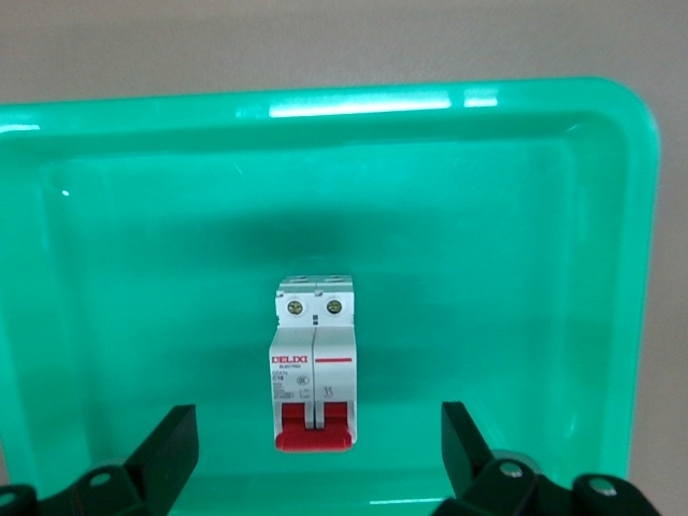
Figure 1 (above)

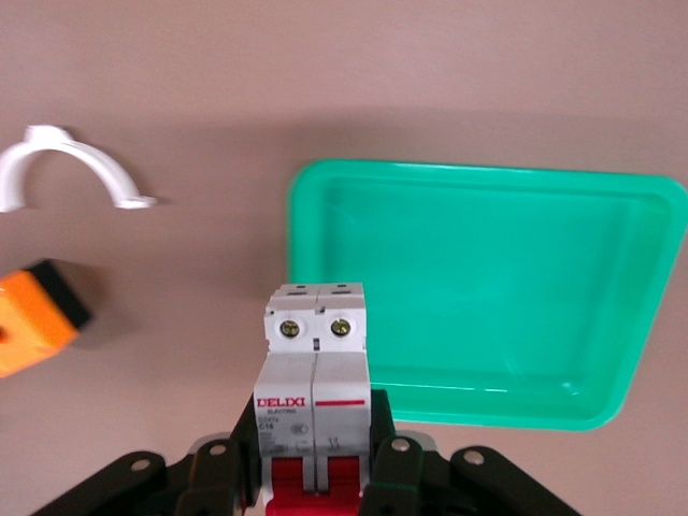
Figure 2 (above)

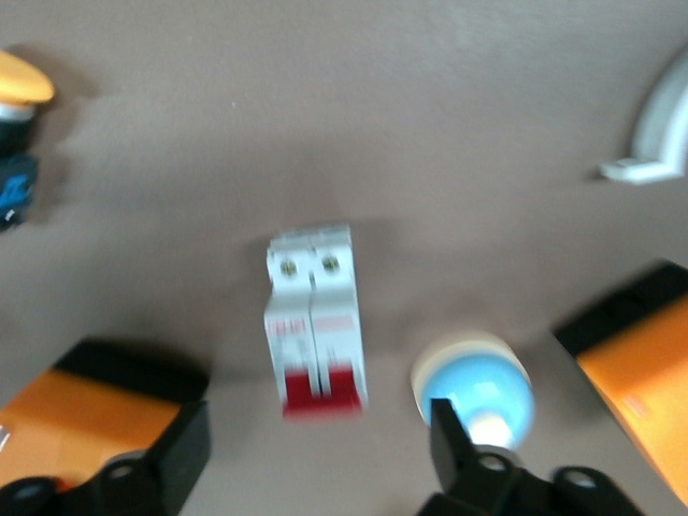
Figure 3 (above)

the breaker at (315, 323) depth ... 6.3 inches
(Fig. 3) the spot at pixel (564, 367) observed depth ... 9.5 inches
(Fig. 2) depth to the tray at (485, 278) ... 15.7 inches
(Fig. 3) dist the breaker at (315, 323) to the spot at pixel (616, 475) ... 9.9 inches
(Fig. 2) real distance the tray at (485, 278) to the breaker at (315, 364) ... 11.9 inches
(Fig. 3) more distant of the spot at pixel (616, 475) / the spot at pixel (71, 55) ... The spot at pixel (616, 475)
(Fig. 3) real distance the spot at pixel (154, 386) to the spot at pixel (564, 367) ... 9.1 inches
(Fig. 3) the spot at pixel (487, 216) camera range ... 8.3 inches
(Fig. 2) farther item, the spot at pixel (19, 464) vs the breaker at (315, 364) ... The spot at pixel (19, 464)
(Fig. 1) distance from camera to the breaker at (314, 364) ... 6.8 inches
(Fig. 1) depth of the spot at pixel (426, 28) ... 8.0 inches
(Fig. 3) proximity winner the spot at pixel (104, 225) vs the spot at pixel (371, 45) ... The spot at pixel (371, 45)
